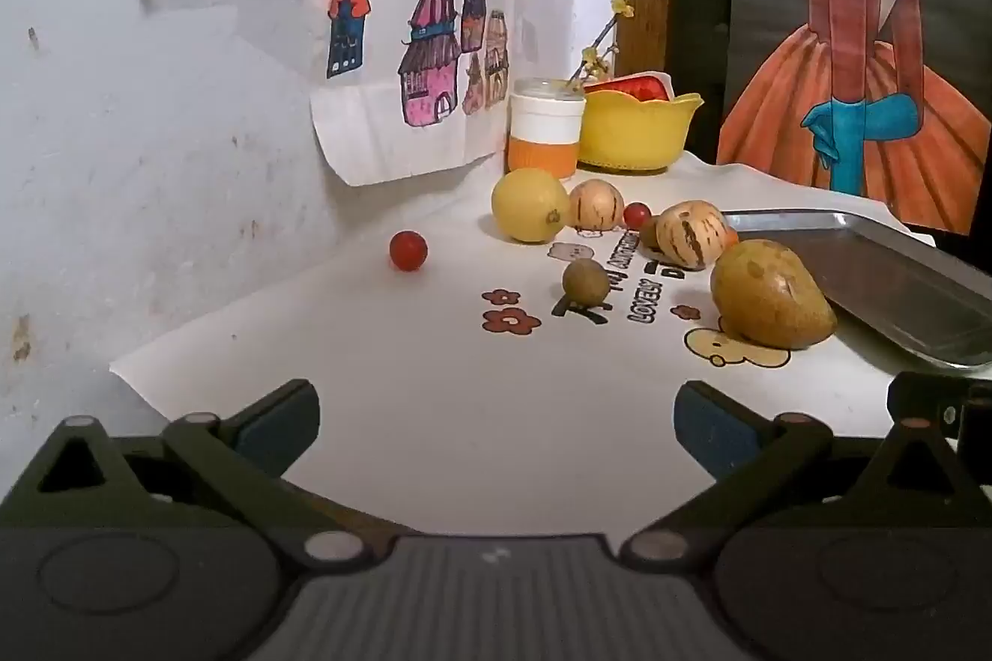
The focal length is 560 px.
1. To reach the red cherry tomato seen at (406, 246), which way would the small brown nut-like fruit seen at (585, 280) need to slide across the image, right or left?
Left.
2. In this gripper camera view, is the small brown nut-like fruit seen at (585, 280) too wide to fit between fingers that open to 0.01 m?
Yes.
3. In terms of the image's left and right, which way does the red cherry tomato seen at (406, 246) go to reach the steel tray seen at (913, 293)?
Right.
